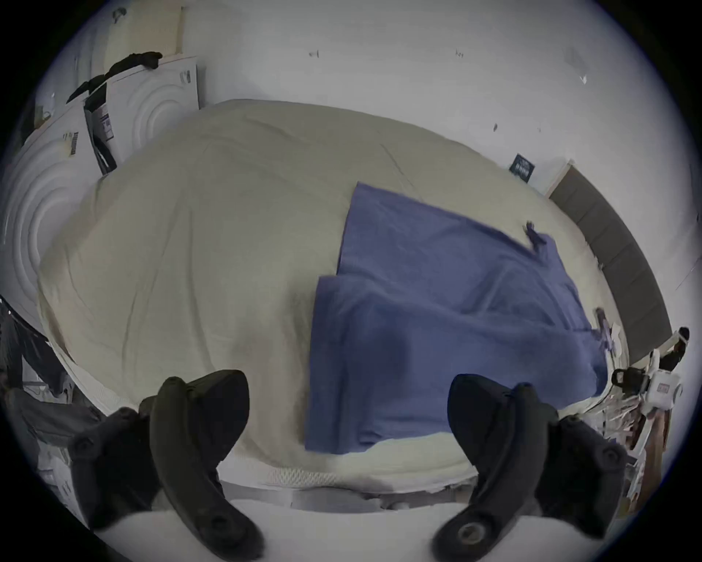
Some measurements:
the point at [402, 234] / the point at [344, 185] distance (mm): 141
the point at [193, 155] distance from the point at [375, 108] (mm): 862
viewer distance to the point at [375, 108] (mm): 781
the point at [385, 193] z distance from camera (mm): 351
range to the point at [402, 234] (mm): 299
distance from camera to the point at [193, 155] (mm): 332
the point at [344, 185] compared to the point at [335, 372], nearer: point at [335, 372]
